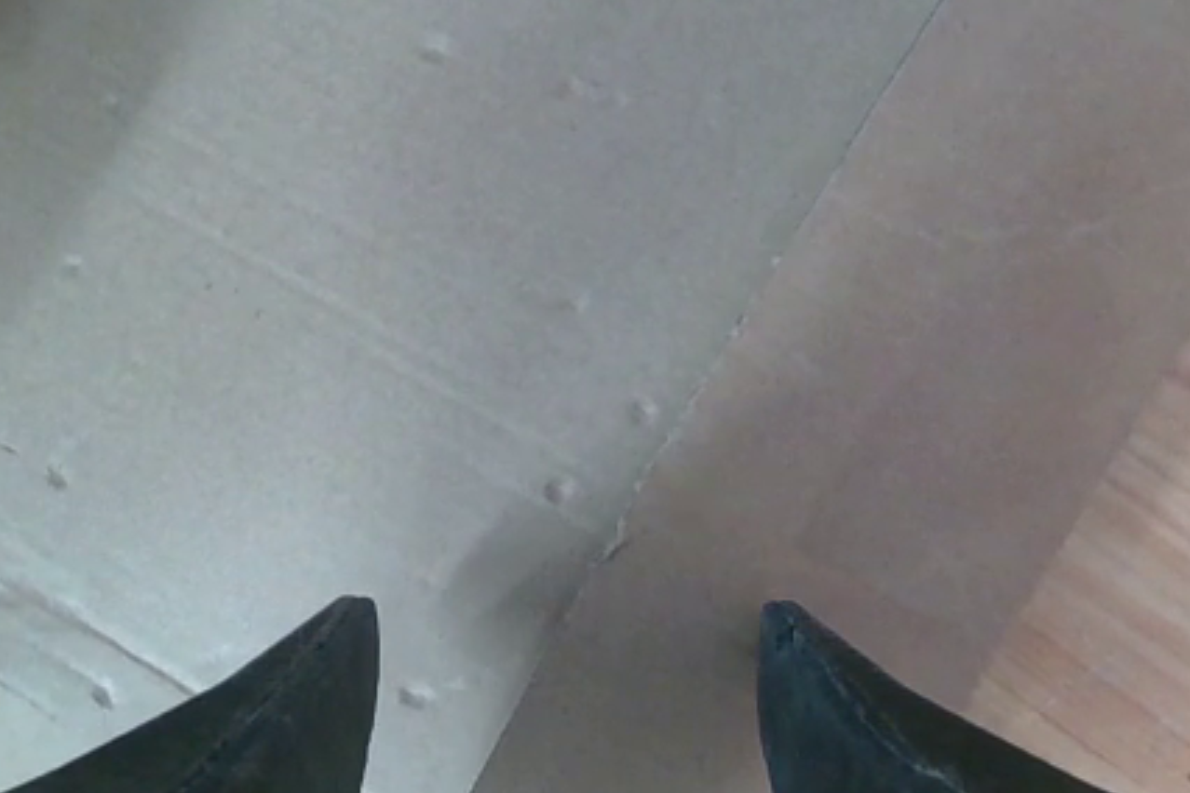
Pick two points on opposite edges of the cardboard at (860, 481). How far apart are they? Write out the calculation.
Actual span ≈ 5.5 cm
Edge pixels: (704, 389), (1031, 583)
Apparent span = √((1031 - 704)² + (583 - 389)²) = 380 px
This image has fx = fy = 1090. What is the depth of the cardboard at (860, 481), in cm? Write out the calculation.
Depth = focal length × actual span / apparent span = 1090 × 5.5 / 380 = 15.8 cm
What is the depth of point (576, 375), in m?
0.169
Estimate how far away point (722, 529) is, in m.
0.159
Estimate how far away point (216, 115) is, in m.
0.178
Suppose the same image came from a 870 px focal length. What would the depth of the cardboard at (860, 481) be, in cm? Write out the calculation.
Depth = focal length × actual span / apparent span = 870 × 5.5 / 380 = 12.6 cm
